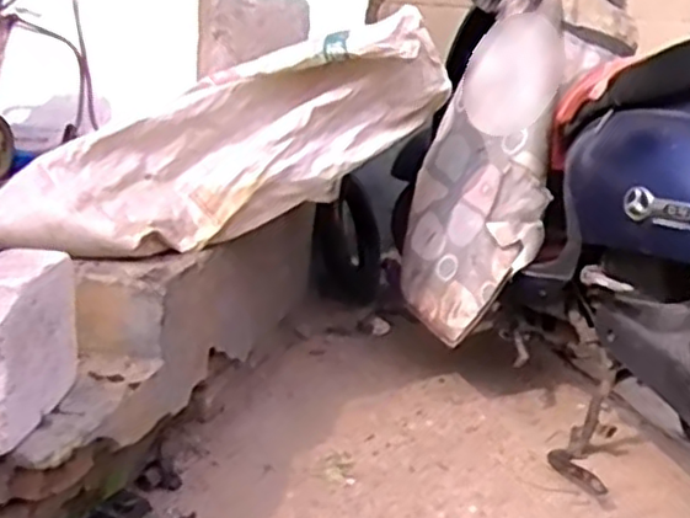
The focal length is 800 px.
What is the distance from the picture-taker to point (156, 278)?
1.190 m

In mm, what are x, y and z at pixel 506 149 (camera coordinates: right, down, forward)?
(305, -206, 1513)

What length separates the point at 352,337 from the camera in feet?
6.337

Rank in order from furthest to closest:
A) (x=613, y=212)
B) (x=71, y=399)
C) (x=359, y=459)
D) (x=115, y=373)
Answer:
1. (x=359, y=459)
2. (x=613, y=212)
3. (x=115, y=373)
4. (x=71, y=399)

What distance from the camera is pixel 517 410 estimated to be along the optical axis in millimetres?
1616

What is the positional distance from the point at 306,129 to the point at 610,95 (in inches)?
20.09

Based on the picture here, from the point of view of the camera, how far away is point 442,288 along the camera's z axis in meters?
1.599

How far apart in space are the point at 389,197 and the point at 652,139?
1.182 metres

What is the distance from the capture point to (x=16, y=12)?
1.652 meters

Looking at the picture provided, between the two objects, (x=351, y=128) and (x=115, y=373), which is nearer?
(x=115, y=373)

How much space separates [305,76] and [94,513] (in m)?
0.785

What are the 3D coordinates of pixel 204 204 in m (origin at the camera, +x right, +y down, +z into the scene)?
(-0.231, -0.088, 1.351)

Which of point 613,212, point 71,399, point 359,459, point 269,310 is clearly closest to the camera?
point 71,399

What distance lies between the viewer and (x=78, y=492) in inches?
44.08

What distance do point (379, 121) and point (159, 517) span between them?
0.773 meters

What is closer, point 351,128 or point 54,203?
point 54,203

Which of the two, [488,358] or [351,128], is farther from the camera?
[488,358]

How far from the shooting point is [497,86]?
159.9cm

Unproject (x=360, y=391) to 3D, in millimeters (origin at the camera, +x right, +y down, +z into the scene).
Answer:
(34, 274, 1633)

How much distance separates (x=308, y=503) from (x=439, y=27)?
59.18 inches

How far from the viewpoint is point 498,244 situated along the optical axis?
60.00 inches

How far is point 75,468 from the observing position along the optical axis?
101.0 centimetres

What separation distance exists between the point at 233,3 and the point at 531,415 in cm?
97.1
